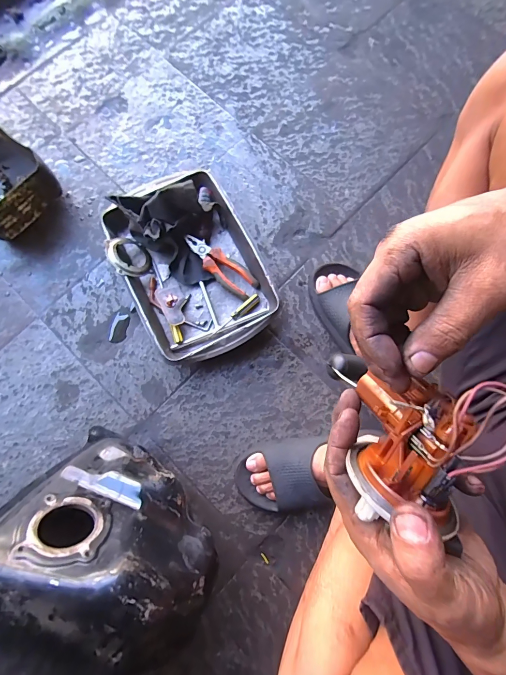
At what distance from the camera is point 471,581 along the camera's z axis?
0.573 ft

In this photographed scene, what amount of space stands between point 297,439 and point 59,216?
656mm

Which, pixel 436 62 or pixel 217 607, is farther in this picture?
pixel 436 62

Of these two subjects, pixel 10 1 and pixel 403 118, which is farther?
pixel 10 1

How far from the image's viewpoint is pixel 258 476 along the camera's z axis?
1.809 feet

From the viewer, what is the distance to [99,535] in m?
0.367

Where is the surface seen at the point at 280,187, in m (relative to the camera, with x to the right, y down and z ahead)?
(0.059, -0.317, 0.688)

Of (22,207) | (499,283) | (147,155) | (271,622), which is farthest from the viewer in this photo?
(147,155)

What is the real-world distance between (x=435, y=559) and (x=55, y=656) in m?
0.382

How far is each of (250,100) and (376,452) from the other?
0.798 metres

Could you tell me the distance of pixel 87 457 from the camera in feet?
1.525

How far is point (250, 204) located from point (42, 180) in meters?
0.403

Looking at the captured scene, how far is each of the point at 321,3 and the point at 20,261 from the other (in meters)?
0.913

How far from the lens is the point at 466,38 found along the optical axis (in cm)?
75.9

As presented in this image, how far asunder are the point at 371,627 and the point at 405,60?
1.024 meters

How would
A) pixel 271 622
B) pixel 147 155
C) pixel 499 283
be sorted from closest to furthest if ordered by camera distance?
pixel 499 283
pixel 271 622
pixel 147 155

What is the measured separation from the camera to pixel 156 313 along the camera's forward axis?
627mm

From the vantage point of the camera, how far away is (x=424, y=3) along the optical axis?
2.500 ft

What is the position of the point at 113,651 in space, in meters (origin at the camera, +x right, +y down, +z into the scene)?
(-0.140, 0.315, 0.326)

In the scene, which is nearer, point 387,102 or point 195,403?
point 195,403

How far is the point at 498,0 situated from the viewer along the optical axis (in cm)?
77.1

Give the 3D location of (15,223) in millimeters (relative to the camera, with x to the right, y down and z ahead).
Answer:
(-458, -219, 625)

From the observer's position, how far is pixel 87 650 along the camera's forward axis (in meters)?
0.325
